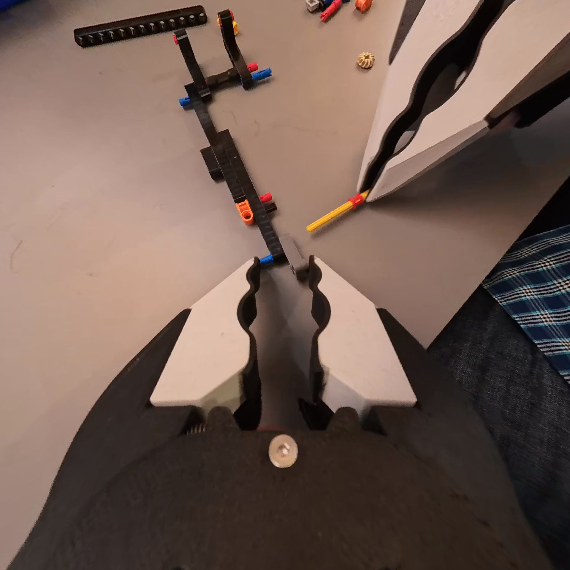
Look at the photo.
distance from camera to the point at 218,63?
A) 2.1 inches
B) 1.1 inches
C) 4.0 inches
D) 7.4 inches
D
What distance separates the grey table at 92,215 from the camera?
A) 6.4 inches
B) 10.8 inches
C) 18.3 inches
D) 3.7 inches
A
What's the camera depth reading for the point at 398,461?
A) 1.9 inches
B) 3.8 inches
A
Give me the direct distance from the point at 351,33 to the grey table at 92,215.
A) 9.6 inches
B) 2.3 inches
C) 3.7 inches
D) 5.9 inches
A
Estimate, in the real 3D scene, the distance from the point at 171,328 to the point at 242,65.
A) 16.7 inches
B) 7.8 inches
B
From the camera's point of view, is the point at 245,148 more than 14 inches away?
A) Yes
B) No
B
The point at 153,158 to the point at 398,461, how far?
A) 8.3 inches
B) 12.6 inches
A
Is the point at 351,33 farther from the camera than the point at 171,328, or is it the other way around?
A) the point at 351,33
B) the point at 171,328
A
